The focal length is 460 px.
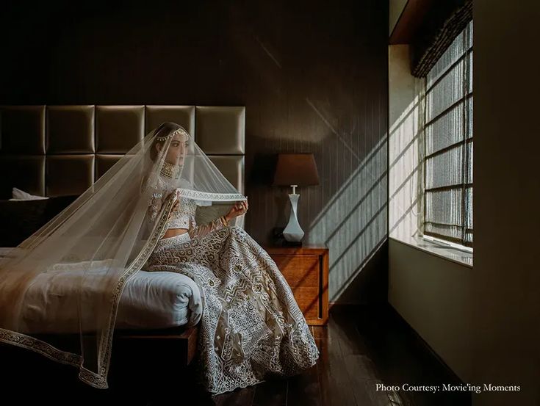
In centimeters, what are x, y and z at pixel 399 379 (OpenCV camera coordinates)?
(66, 91, 237)

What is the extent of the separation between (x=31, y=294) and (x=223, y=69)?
2.75 m

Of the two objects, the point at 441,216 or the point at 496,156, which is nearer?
the point at 496,156

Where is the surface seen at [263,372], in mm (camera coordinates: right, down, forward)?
(-34, 875, 2379)

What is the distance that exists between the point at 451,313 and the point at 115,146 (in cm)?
301

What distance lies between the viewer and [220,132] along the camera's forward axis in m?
4.04

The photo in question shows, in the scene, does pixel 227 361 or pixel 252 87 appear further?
pixel 252 87

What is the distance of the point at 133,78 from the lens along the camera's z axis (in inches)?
163

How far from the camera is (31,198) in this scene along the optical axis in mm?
3850

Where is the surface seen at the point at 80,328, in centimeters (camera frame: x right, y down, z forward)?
(-80, 53, 195)

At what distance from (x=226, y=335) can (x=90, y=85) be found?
292 cm

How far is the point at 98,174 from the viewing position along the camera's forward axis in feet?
13.2

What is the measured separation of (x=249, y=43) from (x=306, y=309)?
2389mm

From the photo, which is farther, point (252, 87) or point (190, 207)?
point (252, 87)

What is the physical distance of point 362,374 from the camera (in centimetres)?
245

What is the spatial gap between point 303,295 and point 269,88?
1.87 metres

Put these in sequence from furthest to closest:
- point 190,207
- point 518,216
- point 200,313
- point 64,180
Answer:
1. point 64,180
2. point 190,207
3. point 200,313
4. point 518,216

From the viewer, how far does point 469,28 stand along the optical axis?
9.30 feet

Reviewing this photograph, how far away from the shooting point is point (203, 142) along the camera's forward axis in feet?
13.2

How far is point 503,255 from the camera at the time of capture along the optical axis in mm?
1761

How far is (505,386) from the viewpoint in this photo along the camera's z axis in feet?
5.60

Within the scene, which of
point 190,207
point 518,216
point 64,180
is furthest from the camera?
point 64,180

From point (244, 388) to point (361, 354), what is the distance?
2.82ft
